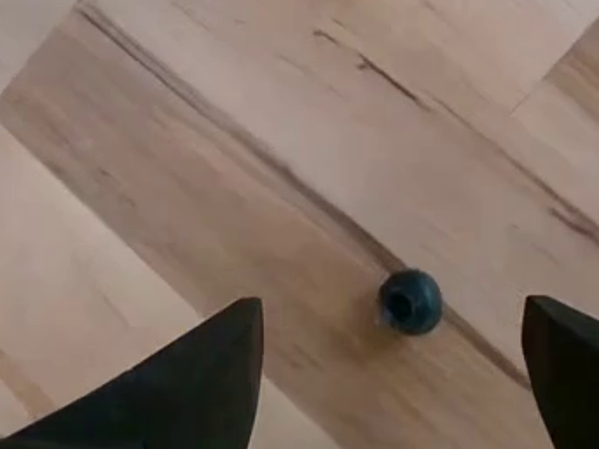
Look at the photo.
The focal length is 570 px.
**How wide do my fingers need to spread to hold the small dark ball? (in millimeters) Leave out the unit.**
14

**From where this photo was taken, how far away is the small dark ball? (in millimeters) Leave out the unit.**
126

